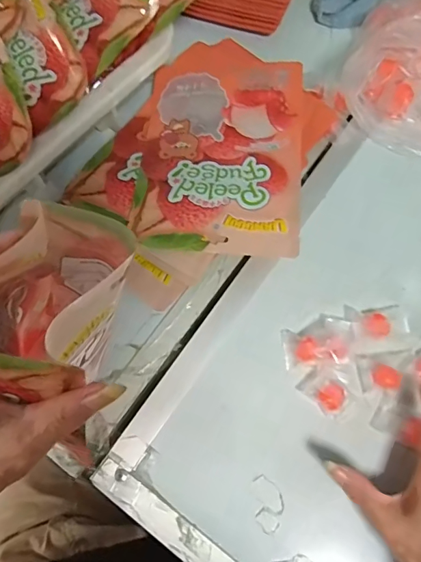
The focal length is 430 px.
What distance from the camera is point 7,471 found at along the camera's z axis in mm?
219

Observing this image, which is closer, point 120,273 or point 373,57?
point 120,273

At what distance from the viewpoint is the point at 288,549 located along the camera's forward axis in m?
0.345

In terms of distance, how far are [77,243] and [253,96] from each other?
0.284 metres

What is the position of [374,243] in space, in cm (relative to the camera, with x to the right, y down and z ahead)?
(16.0, -3.6, 42.2)

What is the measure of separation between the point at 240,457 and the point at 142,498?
0.088 m

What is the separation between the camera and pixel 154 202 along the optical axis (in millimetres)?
407

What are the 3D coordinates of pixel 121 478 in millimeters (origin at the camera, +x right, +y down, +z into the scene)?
(-74, 167, 364)

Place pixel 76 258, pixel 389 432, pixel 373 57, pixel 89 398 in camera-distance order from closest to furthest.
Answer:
1. pixel 89 398
2. pixel 76 258
3. pixel 389 432
4. pixel 373 57

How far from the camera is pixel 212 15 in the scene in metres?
0.505

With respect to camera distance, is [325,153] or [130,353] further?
[325,153]

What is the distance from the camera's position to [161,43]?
426mm

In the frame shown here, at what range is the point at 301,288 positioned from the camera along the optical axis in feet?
1.341

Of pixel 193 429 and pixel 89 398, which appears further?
pixel 193 429

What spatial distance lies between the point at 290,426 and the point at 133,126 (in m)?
0.334

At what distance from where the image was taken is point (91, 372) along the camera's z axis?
15.61 inches

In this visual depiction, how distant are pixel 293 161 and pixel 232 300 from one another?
5.87 inches

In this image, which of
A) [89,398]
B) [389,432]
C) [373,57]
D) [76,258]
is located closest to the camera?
[89,398]

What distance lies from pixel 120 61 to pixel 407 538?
466 mm

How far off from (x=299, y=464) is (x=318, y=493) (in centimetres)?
2.7

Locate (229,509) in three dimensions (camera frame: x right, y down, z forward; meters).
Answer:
(0.015, 0.188, 0.356)

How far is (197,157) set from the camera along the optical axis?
433 mm

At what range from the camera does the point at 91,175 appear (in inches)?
16.54
